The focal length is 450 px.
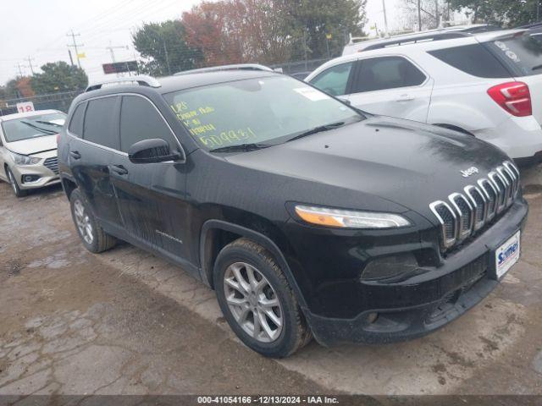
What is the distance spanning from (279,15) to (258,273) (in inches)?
1556

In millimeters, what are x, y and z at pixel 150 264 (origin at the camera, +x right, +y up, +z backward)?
(-1233, -627, -4645)

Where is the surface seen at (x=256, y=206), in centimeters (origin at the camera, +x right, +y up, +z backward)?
(-8, -2, -252)

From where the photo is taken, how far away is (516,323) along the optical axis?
9.55ft

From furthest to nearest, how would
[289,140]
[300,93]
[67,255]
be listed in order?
[67,255] > [300,93] > [289,140]

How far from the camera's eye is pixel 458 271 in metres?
2.28

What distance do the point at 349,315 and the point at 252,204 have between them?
790 millimetres

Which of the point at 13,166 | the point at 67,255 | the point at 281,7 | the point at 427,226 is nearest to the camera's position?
the point at 427,226

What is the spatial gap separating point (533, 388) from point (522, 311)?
0.75m

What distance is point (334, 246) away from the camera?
224 cm

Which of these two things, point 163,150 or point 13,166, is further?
point 13,166

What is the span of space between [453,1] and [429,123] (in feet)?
70.8

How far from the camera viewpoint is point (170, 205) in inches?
127

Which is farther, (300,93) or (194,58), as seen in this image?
(194,58)

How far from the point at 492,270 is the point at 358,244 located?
864 mm

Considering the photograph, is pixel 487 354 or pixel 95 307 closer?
pixel 487 354

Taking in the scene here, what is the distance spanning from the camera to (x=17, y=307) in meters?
4.15

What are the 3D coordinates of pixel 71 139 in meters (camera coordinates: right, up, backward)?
(-2.06, 0.66, -4.70)

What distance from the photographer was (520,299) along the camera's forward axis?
3.16 metres

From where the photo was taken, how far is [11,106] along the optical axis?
28578mm

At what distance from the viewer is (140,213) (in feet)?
12.1

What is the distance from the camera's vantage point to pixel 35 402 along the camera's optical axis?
2.80 metres

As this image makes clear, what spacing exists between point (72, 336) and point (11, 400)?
70 cm
